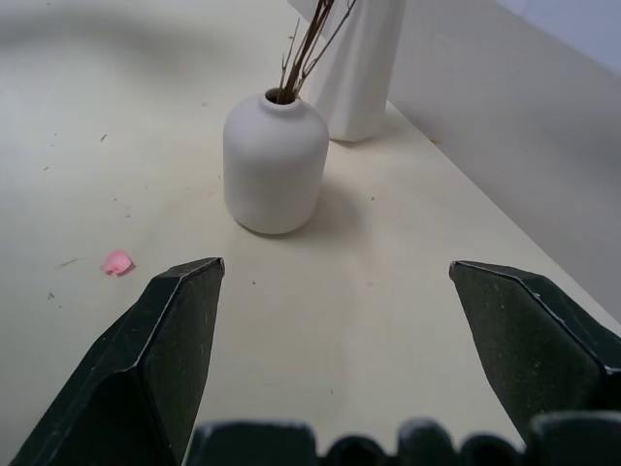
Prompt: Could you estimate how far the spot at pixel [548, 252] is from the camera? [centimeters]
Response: The spot at pixel [548, 252] sits about 32.8 cm away.

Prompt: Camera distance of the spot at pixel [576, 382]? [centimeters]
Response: About 6.1 cm.

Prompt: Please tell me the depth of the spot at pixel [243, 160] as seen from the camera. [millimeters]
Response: Its depth is about 245 mm.

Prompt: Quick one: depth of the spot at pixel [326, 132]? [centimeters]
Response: Estimated at 25.4 cm.

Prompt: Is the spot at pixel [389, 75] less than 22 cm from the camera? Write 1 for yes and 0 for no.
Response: 0

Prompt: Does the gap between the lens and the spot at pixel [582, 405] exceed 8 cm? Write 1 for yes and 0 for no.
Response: 0

